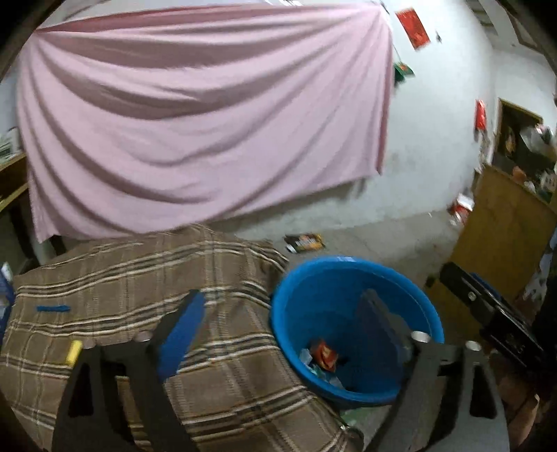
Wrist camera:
Estimate the distance from the camera to the dark snack wrapper located at column 305, row 242. I need it in mm. Just the number.
1196

Depth comparison between the brown plaid cloth located at column 139, row 278 and point column 132, row 156: which is farther?
point column 132, row 156

In this picture, how far from the camera is the blue plastic bin located at column 313, row 289 in mm? Just the number.
363

Tell me the distance between the camera and the pink sheet located at column 202, row 115. I need it in mm. Just the number.
687

How much further away from here is the red packet located at column 324, row 355 than point column 269, row 400 in mm? Just the number.
288

What is the distance between the camera and point column 392, row 160 in mm? Just the number.
1232

